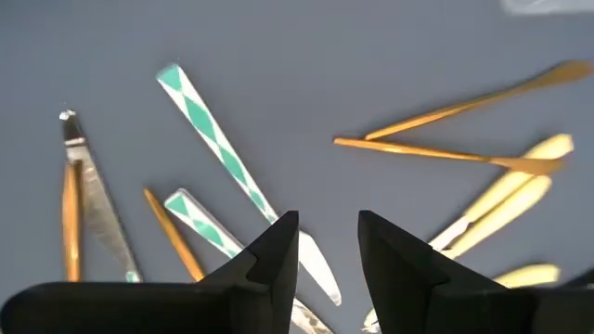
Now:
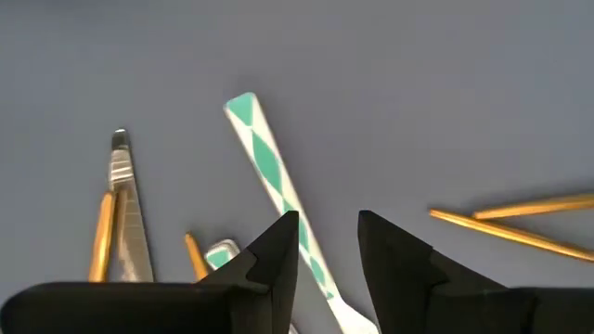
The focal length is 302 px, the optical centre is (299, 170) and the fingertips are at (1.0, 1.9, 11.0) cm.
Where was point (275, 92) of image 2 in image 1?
[195, 59]
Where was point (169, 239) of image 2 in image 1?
[130, 195]
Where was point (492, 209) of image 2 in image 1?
[378, 129]
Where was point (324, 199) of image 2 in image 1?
[251, 141]
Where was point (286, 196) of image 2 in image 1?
[221, 143]
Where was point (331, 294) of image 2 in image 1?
[272, 217]
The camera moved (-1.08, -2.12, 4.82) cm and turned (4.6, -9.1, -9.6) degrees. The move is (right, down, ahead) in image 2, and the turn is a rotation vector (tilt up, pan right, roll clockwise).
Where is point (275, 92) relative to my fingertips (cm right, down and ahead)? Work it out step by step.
In image 1: (195, 59)
Lens distortion: small
Corrected for the turn = (195, 59) rotated by (-4.6, 9.1, 9.6) degrees = (265, 78)
Parallax in y = 78 - 92 = -14 px
Pixels from centre = 78 - 170 = -92 px
Depth = (focal length × move down - pixels from centre × move ahead) / parallax = (302 × (-2.12) - (-92) × 4.82) / (-14) = (-640.24 - (-443.44)) / (-14) = -196.8 / (-14) = 14.1 cm
Right of the camera = (x - centre x) × depth / focal length = (275 - 299) × 14.1 / 302 = -1.1 cm
Down from the camera = (y - centre y) × depth / focal length = (92 - 170) × 14.1 / 302 = -3.6 cm
Offset = (right, down, depth) - fingertips = (-1.1, -3.6, 14.1) - (1.0, 1.9, 11.0) = (-2.1, -5.5, 3.1) cm
Between the fingers? no
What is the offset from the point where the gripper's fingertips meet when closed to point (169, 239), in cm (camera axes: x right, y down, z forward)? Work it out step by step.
In image 1: (130, 195)
Lens distortion: small
Corrected for the turn = (130, 195) rotated by (-4.6, 9.1, 9.6) degrees = (184, 194)
Parallax in y = 194 - 239 = -45 px
Pixels from centre = 194 - 170 = 24 px
Depth = (focal length × move down - pixels from centre × move ahead) / parallax = (302 × (-2.12) - 24 × 4.82) / (-45) = (-640.24 - 115.68) / (-45) = -755.92 / (-45) = 16.8 cm
Right of the camera = (x - centre x) × depth / focal length = (169 - 299) × 16.8 / 302 = -7.2 cm
Down from the camera = (y - centre y) × depth / focal length = (239 - 170) × 16.8 / 302 = 3.8 cm
Offset = (right, down, depth) - fingertips = (-7.2, 3.8, 16.8) - (1.0, 1.9, 11.0) = (-8.2, 1.9, 5.8) cm
Between the fingers? no
